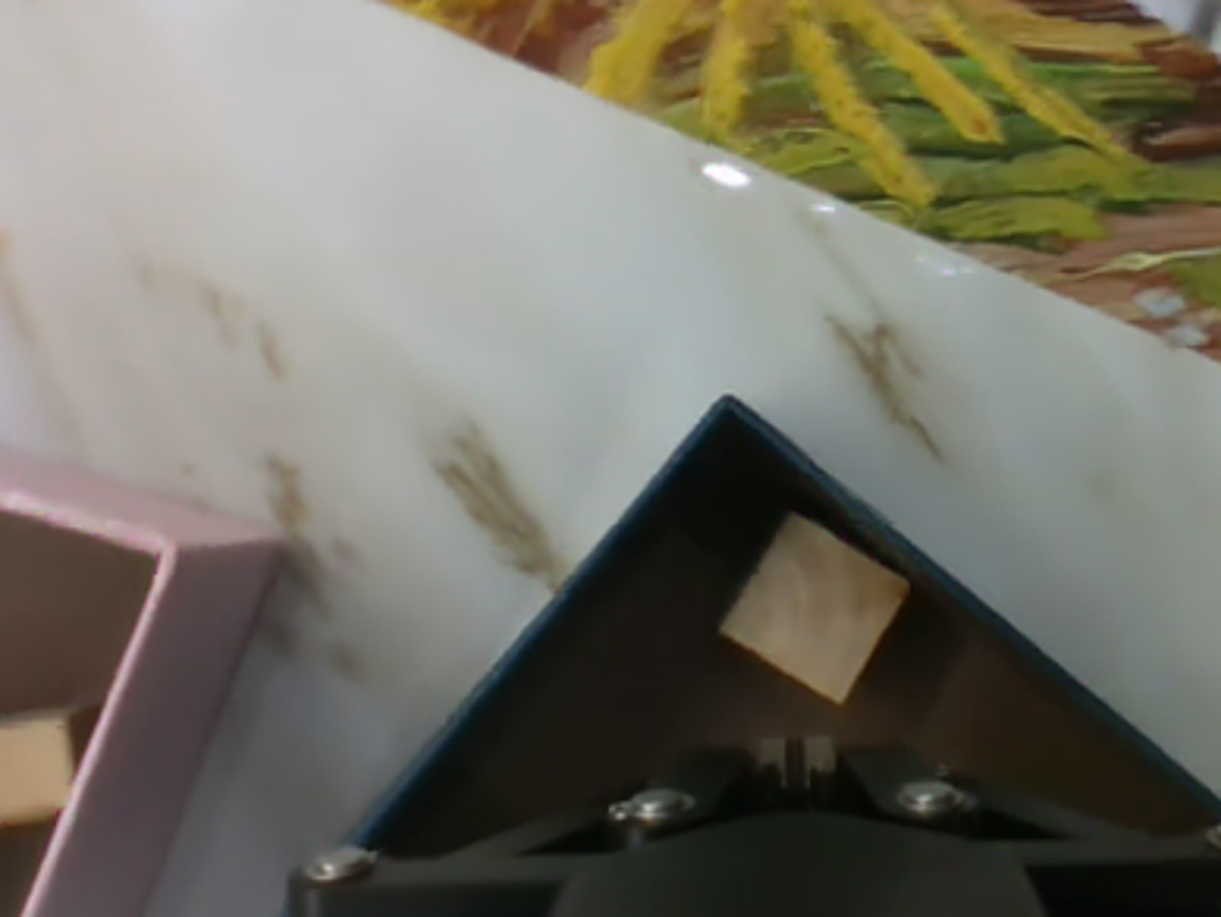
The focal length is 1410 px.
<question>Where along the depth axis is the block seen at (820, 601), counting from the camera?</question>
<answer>0.300m</answer>
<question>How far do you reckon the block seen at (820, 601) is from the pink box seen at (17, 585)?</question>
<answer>0.176m</answer>
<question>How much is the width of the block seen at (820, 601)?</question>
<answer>0.030m</answer>
